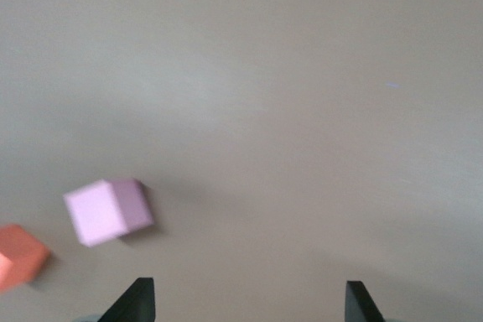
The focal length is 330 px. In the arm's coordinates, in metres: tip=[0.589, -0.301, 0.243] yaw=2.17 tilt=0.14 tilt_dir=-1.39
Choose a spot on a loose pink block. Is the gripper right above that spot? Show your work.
Loose pink block: pixel (109, 211)
Spot straight below the gripper: (288, 217)
Gap right in the picture ≈ -0.205 m
Gap up in the picture ≈ 0.016 m
Picture right, in the arm's axes = (cos(yaw), sin(yaw)) = (cos(2.17), sin(2.17)) = (-0.564, 0.826)
Picture up, in the arm's axes = (-sin(yaw), cos(yaw)) = (-0.826, -0.564)
Move = gap right × picture right + gap up × picture up = -0.205 × (-0.564, 0.826) + 0.016 × (-0.826, -0.564) = (0.102, -0.178) m
Target = tip + move = (0.589, -0.301) + (0.102, -0.178) = (0.691, -0.479) m
Length of the move = √(0.102² + (-0.178)²) = 0.205 m
Lined up (within 0.02 m)? 0.205 ≥ 0.02, so no
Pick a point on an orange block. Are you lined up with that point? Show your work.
Orange block: pixel (18, 257)
Spot straight below the gripper: (288, 217)
Gap right in the picture ≈ -0.348 m
Gap up in the picture ≈ -0.045 m
Picture right, in the arm's axes = (cos(yaw), sin(yaw)) = (cos(2.17), sin(2.17)) = (-0.564, 0.826)
Picture up, in the arm's axes = (-sin(yaw), cos(yaw)) = (-0.826, -0.564)
Move = gap right × picture right + gap up × picture up = -0.348 × (-0.564, 0.826) + (-0.045) × (-0.826, -0.564) = (0.233, -0.262) m
Target = tip + move = (0.589, -0.301) + (0.233, -0.262) = (0.822, -0.563) m
Length of the move = √(0.233² + (-0.262)²) = 0.351 m
Lined up (within 0.02 m)? 0.351 ≥ 0.02, so no
